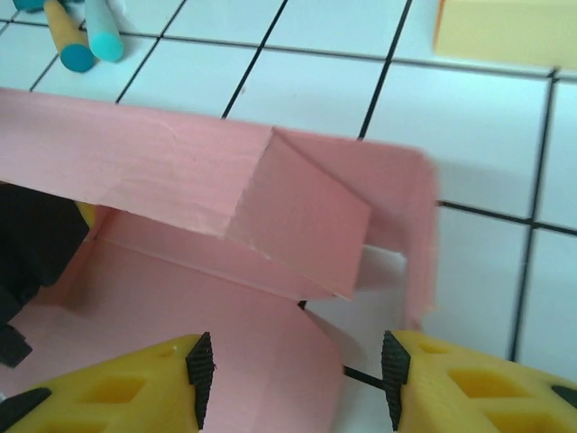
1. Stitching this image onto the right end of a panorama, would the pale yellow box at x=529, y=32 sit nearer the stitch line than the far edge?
no
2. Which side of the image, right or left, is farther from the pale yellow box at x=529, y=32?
left
